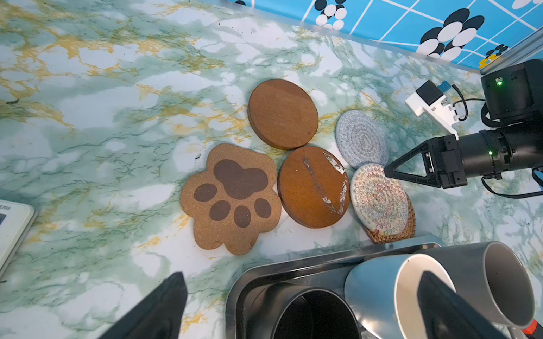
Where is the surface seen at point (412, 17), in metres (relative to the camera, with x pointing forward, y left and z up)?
(0.470, -0.316, 0.318)

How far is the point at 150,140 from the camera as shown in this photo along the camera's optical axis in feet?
0.97

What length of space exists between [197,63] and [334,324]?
1.133ft

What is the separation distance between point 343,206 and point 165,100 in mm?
274

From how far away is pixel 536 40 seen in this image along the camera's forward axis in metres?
0.51

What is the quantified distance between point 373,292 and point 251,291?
130mm

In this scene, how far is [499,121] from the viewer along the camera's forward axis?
0.28 meters

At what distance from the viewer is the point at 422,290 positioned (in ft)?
0.29

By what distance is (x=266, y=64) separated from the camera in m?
0.38

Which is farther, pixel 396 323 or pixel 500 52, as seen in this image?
pixel 500 52

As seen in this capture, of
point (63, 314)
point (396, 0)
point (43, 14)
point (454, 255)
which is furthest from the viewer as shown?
point (396, 0)

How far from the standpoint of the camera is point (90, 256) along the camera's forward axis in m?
0.25

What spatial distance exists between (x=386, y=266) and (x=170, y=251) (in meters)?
0.23

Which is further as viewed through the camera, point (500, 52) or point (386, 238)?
point (500, 52)

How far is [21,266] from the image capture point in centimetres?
24.0

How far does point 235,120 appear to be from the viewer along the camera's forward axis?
0.34 meters

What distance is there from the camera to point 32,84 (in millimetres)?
282

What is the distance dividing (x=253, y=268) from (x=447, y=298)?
0.22 meters

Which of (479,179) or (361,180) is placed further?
(479,179)

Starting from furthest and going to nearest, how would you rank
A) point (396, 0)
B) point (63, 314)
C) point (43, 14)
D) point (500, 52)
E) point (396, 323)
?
point (500, 52) > point (396, 0) > point (43, 14) > point (63, 314) > point (396, 323)

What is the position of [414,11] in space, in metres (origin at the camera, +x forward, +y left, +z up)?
(0.458, -0.312, 0.323)

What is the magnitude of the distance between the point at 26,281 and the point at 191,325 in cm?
14.2

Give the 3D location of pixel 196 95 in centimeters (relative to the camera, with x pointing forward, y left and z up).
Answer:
(33.0, 9.9, 9.5)
